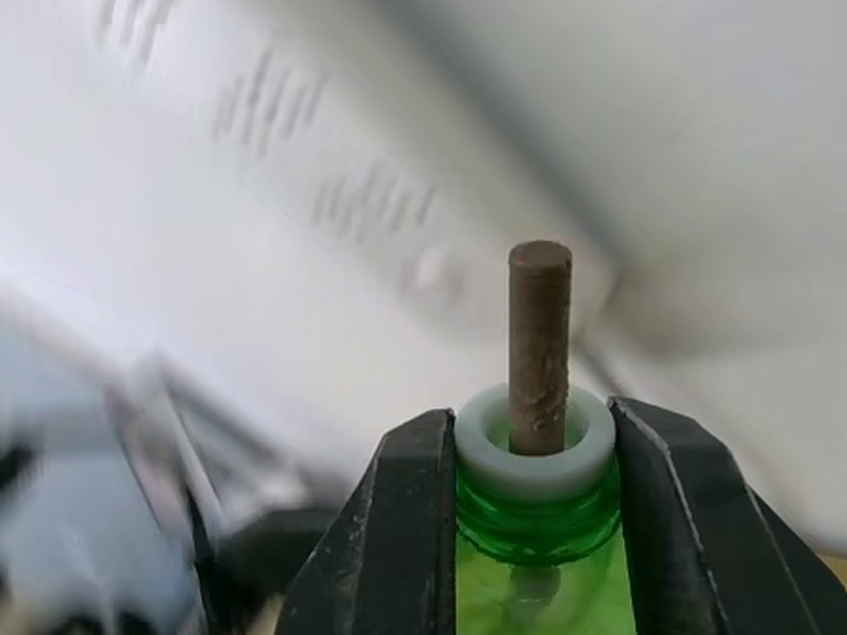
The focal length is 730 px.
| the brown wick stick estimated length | 2.6 cm |
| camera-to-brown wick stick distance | 8.0 cm |
